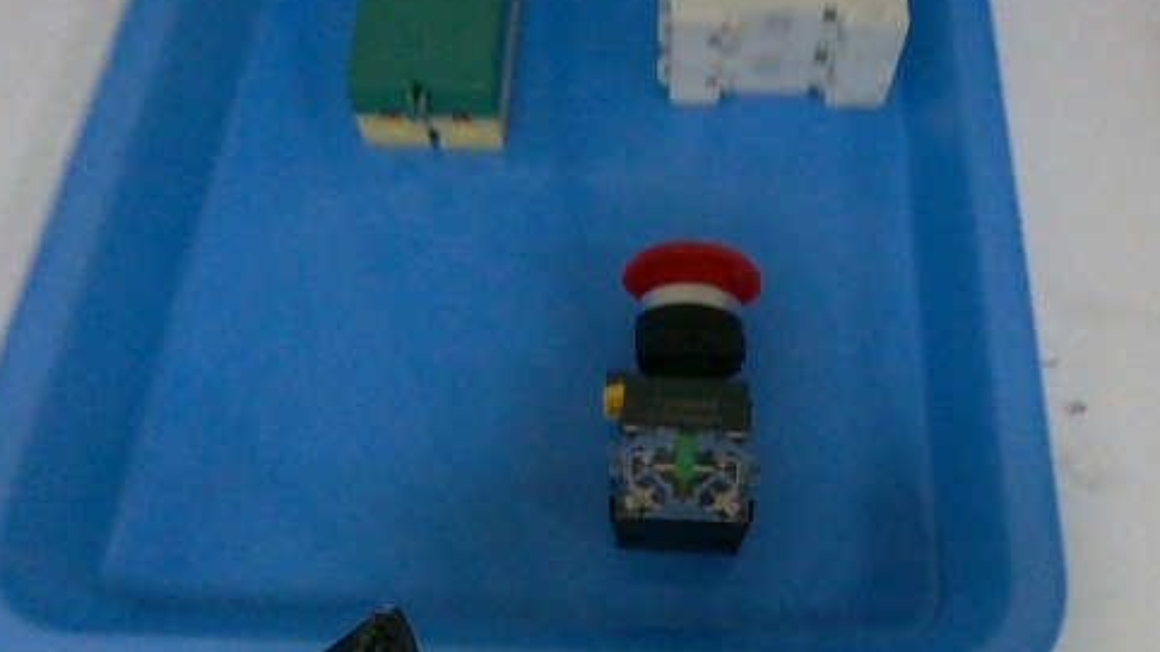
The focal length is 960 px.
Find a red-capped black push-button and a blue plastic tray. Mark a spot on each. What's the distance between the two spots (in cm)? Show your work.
Red-capped black push-button: at (684, 434), depth ≈ 23.4 cm
Blue plastic tray: at (249, 434), depth ≈ 26.3 cm
Offset in the image plane ≈ 12.0 cm
Depth offset = 26.3 - 23.4 = 2.9 cm
Straight-line distance = √(offset in the image plane² + depth offset²) = √(12.0² + 2.9²) = 12.3 cm
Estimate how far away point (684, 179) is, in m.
0.30
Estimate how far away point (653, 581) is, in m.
0.25
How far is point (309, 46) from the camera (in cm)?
31.7
